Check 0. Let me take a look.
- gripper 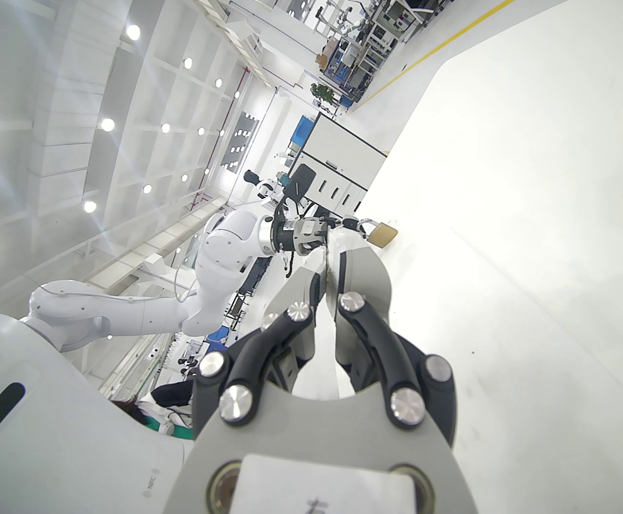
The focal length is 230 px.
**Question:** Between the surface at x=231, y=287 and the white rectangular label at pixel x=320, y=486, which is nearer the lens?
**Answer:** the white rectangular label at pixel x=320, y=486

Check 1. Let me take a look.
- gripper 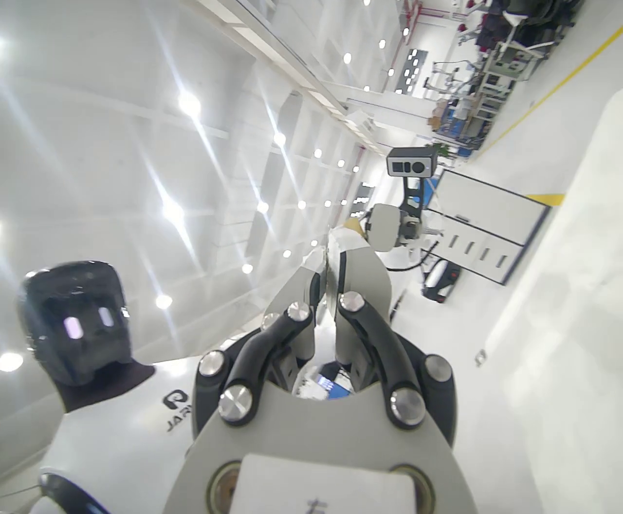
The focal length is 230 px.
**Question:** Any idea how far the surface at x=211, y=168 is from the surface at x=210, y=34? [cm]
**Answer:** approx. 193.2 cm

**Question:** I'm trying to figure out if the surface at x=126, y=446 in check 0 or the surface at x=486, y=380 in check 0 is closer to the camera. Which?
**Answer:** the surface at x=486, y=380 in check 0

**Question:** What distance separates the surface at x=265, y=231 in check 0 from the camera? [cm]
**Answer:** approx. 40.4 cm

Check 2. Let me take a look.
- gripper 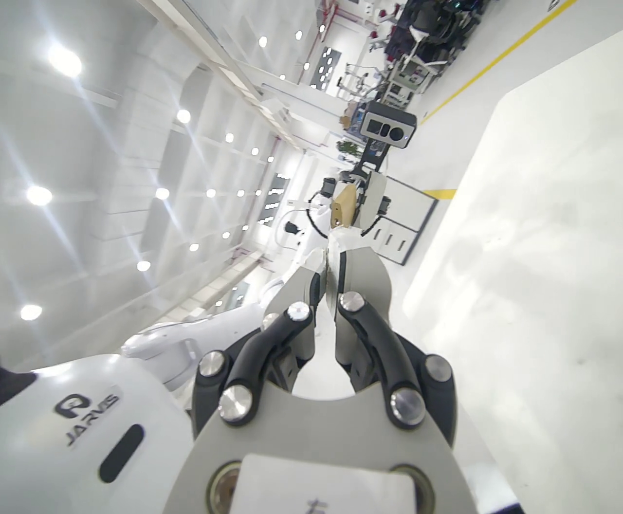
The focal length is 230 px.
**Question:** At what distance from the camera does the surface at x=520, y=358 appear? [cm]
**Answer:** approx. 27.5 cm

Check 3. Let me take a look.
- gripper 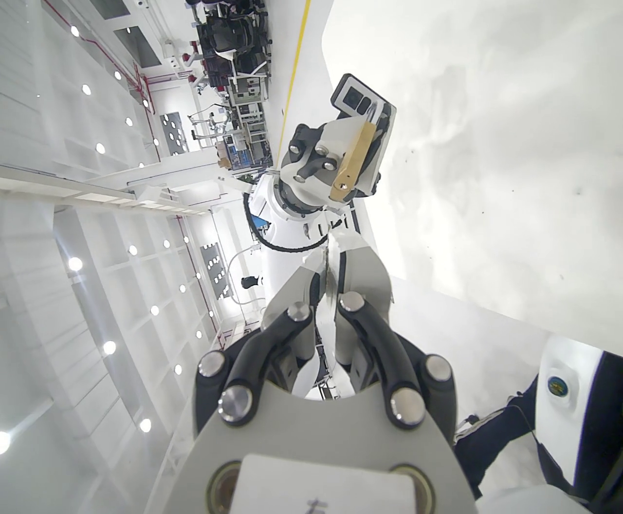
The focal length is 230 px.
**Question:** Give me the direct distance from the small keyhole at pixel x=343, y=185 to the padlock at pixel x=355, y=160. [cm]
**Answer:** approx. 1.7 cm

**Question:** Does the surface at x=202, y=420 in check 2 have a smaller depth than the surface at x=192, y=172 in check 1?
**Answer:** yes

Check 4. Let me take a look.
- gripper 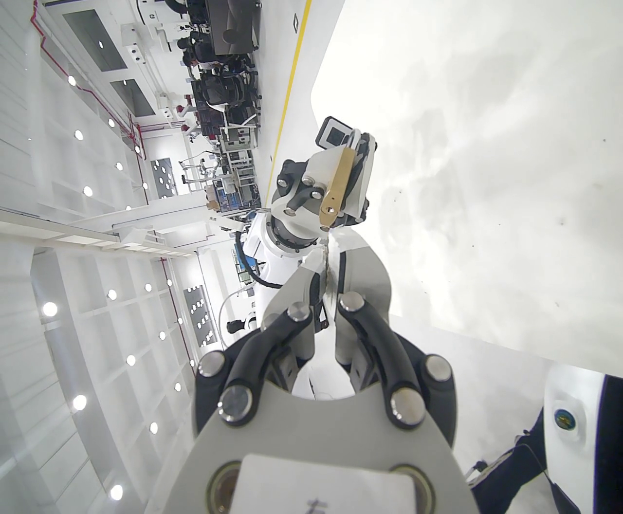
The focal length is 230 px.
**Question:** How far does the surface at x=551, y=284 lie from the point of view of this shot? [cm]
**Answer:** approx. 22.5 cm

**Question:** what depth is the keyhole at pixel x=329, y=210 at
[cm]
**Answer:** approx. 15.2 cm

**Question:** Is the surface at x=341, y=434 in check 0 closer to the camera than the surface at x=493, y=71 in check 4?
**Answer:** yes

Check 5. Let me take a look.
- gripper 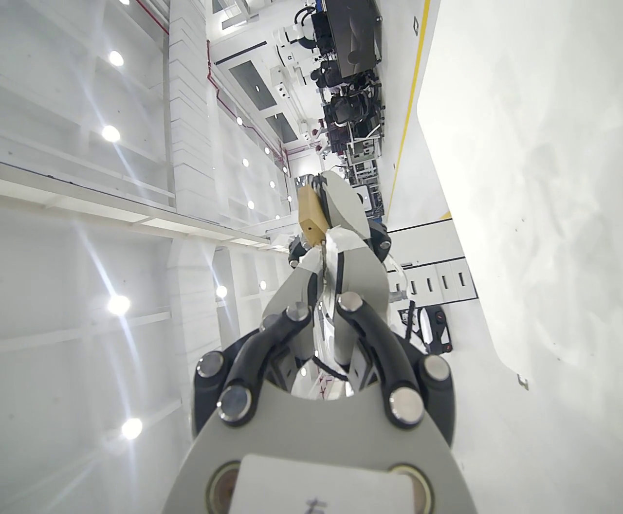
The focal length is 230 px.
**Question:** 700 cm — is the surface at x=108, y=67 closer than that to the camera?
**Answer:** yes

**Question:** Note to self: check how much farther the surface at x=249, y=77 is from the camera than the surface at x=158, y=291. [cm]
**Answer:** approx. 258.5 cm

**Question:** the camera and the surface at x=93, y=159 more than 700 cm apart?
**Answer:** no

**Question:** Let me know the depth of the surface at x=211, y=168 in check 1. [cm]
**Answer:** approx. 408.1 cm

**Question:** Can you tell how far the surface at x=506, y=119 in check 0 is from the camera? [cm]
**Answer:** approx. 26.8 cm

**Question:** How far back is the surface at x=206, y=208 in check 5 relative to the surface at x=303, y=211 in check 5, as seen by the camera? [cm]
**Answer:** approx. 420.6 cm

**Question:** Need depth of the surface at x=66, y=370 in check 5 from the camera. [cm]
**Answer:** approx. 231.5 cm

